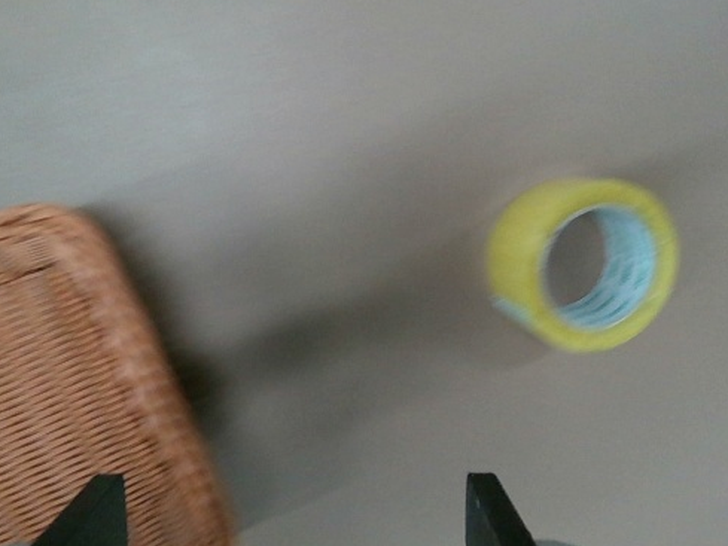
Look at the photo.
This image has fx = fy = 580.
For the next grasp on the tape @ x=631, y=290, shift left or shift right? right
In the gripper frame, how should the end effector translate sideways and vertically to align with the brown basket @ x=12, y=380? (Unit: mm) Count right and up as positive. (-186, -22)
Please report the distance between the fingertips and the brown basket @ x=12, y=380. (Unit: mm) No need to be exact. 263
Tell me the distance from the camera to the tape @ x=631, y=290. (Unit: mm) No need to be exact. 378
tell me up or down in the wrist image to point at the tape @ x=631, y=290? up
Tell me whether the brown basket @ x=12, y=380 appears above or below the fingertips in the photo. above
